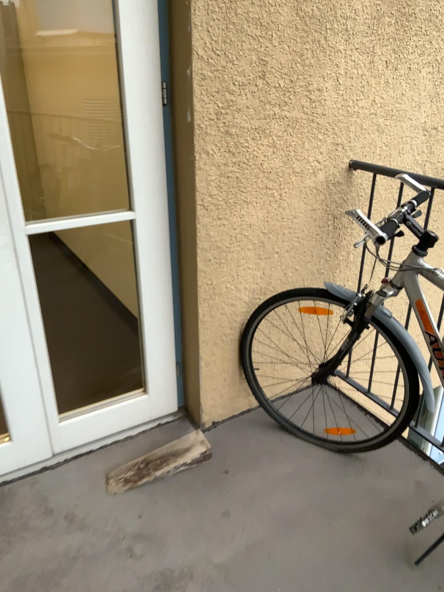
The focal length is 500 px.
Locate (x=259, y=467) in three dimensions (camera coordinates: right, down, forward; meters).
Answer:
(0.14, 0.67, 1.86)

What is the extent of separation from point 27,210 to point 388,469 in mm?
2737

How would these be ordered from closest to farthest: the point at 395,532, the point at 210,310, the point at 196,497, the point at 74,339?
the point at 395,532 < the point at 196,497 < the point at 210,310 < the point at 74,339

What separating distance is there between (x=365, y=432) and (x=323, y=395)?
25 cm

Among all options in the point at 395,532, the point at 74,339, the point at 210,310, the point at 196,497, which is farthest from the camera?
the point at 74,339

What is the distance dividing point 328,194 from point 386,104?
1.39 ft

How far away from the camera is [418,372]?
167cm

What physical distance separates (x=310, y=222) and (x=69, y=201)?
196 centimetres

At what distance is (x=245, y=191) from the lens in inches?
70.2

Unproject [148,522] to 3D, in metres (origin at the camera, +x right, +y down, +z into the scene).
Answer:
(-0.24, 0.77, 1.64)

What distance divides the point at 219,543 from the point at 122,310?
5.74 feet

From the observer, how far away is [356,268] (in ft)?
7.17

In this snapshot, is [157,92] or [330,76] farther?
[330,76]

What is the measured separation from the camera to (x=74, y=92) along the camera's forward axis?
297cm

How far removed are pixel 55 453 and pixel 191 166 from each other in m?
1.20

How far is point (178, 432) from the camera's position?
2.04 meters

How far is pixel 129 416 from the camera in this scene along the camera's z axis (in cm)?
205

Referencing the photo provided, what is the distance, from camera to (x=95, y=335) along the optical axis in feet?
9.20

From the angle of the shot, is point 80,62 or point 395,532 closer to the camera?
point 395,532

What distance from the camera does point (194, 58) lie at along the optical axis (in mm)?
1509

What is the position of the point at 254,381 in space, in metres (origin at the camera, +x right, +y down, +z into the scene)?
(0.14, 0.38, 2.06)

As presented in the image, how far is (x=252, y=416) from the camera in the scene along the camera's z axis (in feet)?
6.98

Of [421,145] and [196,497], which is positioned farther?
[421,145]
